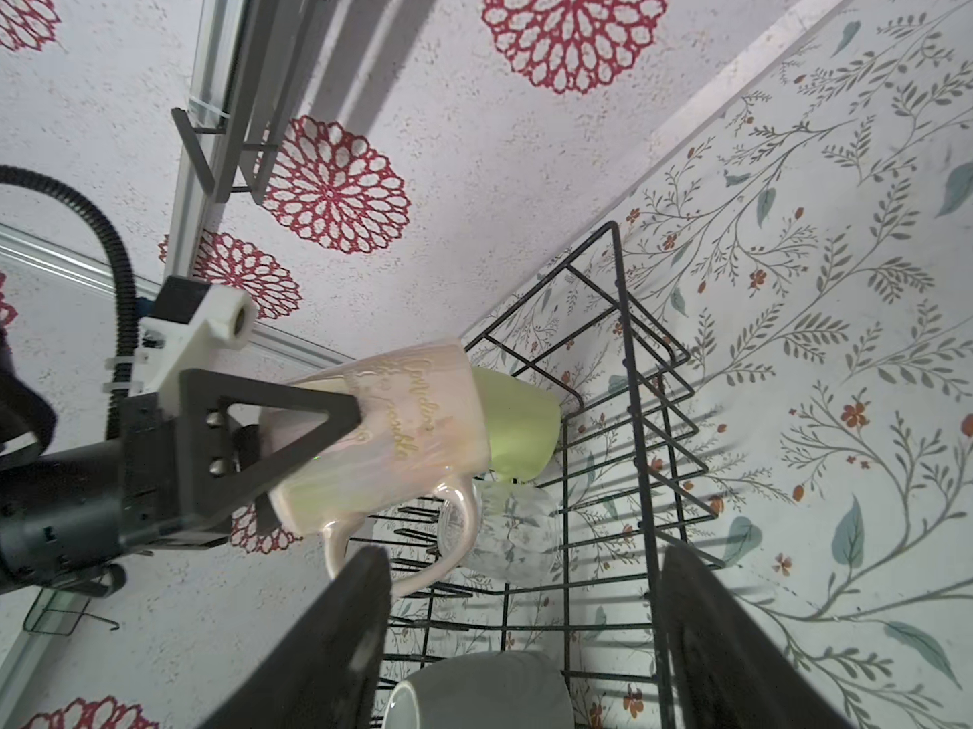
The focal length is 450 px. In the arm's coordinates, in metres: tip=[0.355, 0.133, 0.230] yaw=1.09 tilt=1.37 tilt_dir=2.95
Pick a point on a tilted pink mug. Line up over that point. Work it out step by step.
Tilted pink mug: pixel (395, 427)
Where the gripper would land: (951, 678)
Offset right in the image ≈ -0.130 m
Offset up in the image ≈ 0.098 m
Image right, in the arm's axes = (cos(yaw), sin(yaw)) = (cos(1.09), sin(1.09)) = (0.462, 0.887)
Image up, in the arm's axes = (-sin(yaw), cos(yaw)) = (-0.887, 0.462)
Move = offset right × image right + offset up × image up = -0.130 × (0.462, 0.887) + 0.098 × (-0.887, 0.462) = (-0.147, -0.070) m
Goal = tip + move = (0.355, 0.133) + (-0.147, -0.070) = (0.208, 0.063) m
Distance to move = √((-0.147)² + (-0.070)²) = 0.163 m
Lined up to begin with (within 0.02 m)? 0.163 ≥ 0.02, so no
